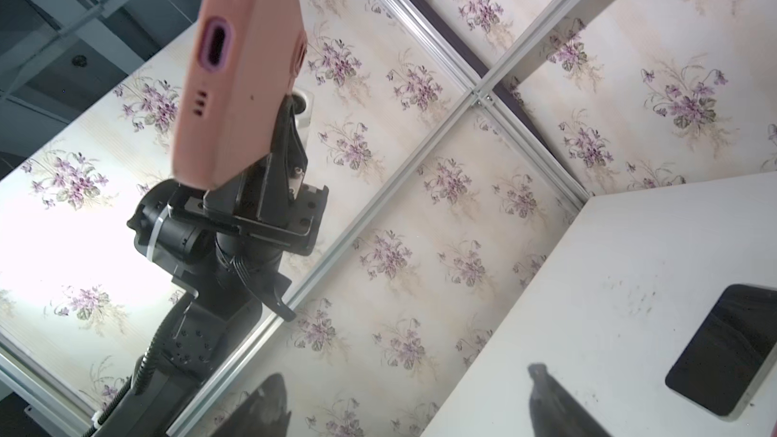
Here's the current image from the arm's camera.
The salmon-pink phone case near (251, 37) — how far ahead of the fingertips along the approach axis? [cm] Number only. 3.2
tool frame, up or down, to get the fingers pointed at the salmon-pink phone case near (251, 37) up
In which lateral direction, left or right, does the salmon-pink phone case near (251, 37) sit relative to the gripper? left
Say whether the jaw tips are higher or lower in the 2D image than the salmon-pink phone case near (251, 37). lower
